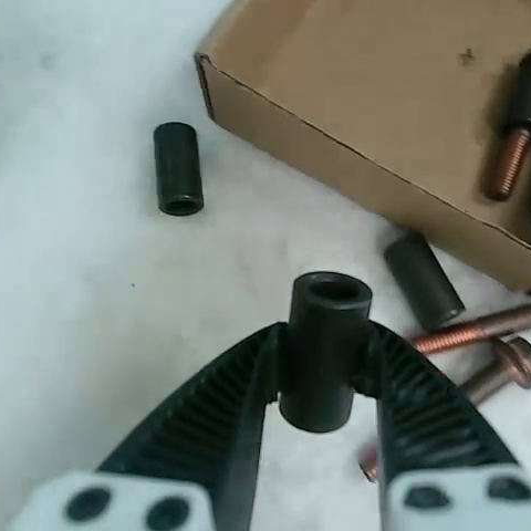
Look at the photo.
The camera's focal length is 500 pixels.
Turn this picture upside down. Is the black sleeve located at (325, 333) then on the right or left of the loose sleeve located at (177, 166)?
left
Scanning the photo from its right edge to its left, does the centre come before or after the loose sleeve located at (177, 166)?
before
If each object's y is its pixel distance from the top edge of the image, which is nearer zero, the black sleeve located at (325, 333) or the loose sleeve located at (177, 166)?
the loose sleeve
